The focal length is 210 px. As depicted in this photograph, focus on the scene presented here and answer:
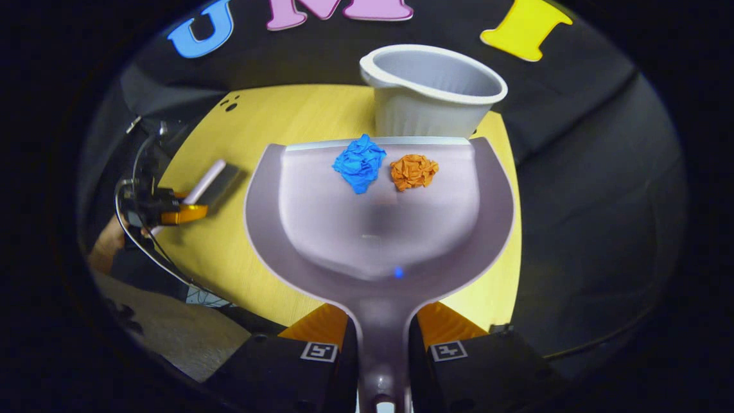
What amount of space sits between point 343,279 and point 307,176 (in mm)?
100

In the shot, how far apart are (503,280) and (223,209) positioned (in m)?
0.526

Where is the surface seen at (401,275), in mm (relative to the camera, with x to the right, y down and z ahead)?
(24, 57, 142)

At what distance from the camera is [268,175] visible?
0.162 metres

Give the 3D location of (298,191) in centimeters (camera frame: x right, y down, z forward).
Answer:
(-5.8, -1.5, 16.9)

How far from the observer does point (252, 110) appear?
45.1 cm

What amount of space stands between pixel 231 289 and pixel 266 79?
0.638 metres

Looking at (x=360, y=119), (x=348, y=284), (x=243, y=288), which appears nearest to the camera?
(x=348, y=284)

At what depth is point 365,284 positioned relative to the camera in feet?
0.443

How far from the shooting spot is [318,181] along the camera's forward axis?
0.169m

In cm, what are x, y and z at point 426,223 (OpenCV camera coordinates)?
(4.6, 1.5, 15.2)

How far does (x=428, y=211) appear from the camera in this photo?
0.154m

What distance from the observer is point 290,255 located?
0.469 feet

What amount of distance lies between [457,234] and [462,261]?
27 millimetres

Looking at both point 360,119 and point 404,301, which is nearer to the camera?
point 404,301

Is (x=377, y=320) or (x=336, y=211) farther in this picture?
(x=336, y=211)

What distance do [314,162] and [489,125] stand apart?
1.423 feet

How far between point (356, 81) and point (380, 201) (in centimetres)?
47.9

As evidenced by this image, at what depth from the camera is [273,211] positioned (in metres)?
0.159

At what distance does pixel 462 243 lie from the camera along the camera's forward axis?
0.466 ft

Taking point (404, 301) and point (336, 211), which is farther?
point (336, 211)

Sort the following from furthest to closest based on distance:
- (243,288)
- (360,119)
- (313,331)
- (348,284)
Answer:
(360,119) → (243,288) → (348,284) → (313,331)

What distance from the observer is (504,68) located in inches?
10.00
